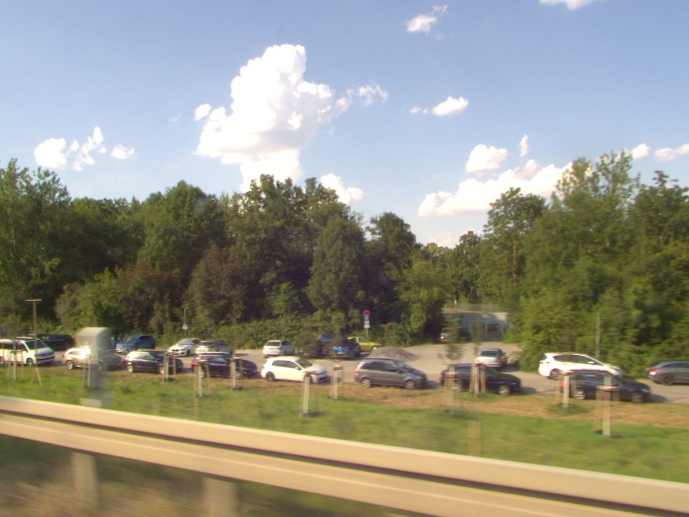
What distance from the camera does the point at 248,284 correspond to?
2459 inches

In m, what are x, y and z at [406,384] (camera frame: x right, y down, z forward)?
(3.67, 7.27, 34.87)

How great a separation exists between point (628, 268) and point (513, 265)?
66.5 ft

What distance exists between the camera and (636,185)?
183ft

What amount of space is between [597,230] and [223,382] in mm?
32675

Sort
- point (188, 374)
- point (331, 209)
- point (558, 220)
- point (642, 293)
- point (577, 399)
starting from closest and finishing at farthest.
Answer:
point (577, 399)
point (642, 293)
point (188, 374)
point (558, 220)
point (331, 209)

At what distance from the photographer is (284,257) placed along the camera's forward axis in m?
68.0

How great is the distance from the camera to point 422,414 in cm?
2481

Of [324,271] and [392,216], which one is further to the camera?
[392,216]

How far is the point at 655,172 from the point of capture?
48123mm

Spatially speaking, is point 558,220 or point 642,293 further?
point 558,220

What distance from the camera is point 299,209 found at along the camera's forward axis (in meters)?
78.4

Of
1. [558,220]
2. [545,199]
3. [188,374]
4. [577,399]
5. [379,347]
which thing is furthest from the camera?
[545,199]

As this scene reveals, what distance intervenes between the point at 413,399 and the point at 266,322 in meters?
31.2

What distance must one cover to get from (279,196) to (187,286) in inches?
584

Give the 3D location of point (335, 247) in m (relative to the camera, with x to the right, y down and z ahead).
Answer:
(-0.99, -1.12, 61.05)

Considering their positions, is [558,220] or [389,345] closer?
[558,220]

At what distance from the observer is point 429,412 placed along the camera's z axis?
25.1 meters

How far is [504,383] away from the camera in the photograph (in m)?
32.9

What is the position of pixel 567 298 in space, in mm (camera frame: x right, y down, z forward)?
(15719, 2713, 41699)

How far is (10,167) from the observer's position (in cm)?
6726

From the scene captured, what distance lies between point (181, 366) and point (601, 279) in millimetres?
30530

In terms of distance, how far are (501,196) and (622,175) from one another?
11.9m
